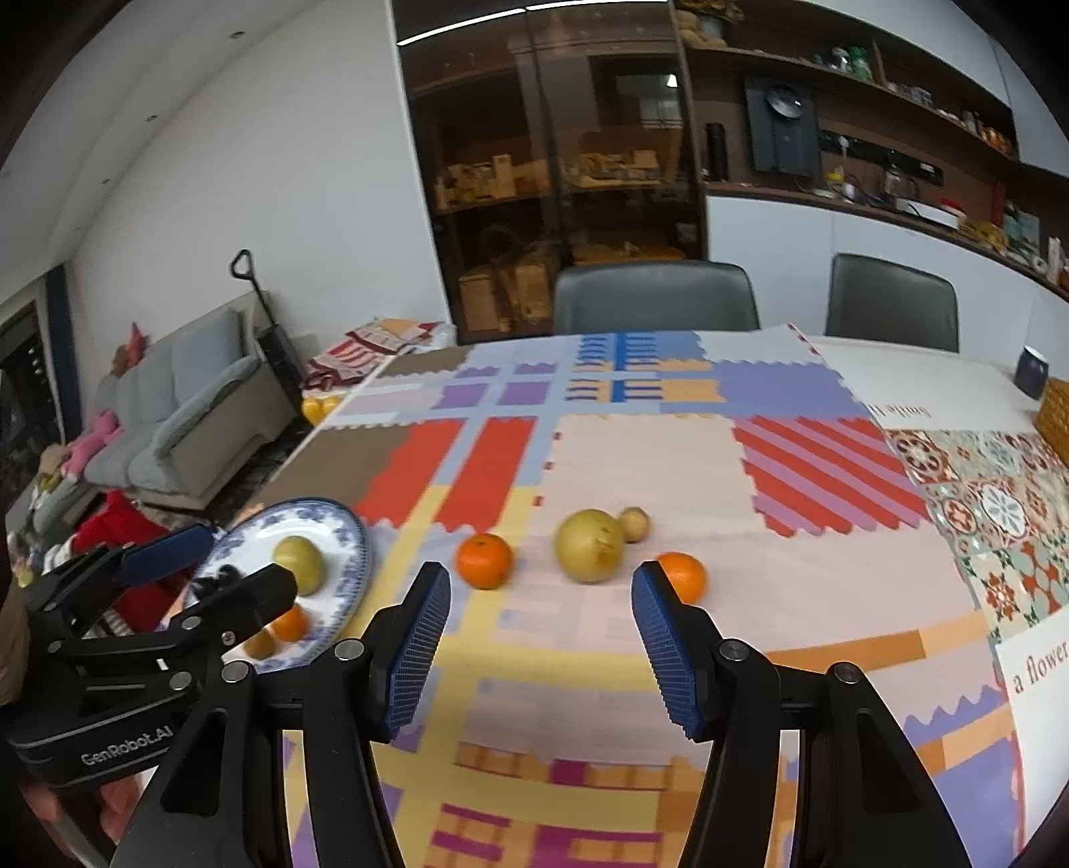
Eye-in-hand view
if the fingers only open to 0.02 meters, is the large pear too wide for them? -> yes
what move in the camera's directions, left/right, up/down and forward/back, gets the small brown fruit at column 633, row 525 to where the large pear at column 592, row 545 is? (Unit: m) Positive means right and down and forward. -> (-0.035, +0.007, -0.036)
